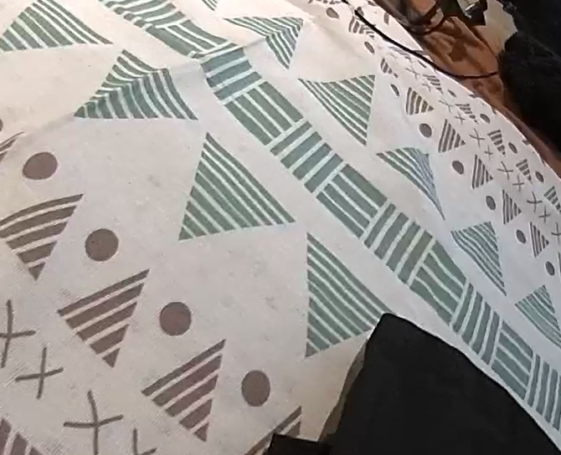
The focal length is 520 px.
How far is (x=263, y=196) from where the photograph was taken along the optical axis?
28.1 centimetres

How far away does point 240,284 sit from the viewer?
0.777 feet

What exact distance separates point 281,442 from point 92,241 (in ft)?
0.368

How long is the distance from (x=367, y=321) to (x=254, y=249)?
0.073m

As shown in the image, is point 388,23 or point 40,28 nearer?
point 40,28

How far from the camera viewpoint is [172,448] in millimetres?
171

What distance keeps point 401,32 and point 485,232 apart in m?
0.271

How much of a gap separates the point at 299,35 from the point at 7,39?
22.5 cm

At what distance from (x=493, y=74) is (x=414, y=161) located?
11.43 inches

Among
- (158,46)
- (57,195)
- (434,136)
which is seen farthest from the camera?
(434,136)

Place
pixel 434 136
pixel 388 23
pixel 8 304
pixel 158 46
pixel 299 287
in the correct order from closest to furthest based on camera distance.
1. pixel 8 304
2. pixel 299 287
3. pixel 158 46
4. pixel 434 136
5. pixel 388 23

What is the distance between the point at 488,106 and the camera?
54.0 cm

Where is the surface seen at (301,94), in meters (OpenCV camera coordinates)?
(0.012, -0.095, 0.356)

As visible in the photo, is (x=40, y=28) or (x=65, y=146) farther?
(x=40, y=28)

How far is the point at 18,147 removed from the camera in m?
0.207

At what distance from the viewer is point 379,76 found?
41.3 centimetres

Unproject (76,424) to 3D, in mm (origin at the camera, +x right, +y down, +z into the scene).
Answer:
(-72, 63, 157)

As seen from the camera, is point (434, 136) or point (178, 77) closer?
point (178, 77)

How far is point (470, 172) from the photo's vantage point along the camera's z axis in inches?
17.48

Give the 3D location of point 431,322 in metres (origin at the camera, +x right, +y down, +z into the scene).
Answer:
(0.091, 0.056, 0.298)

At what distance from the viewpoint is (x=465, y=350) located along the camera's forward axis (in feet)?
0.990

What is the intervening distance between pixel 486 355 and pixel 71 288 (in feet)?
0.840

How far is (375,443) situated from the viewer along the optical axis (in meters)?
0.200
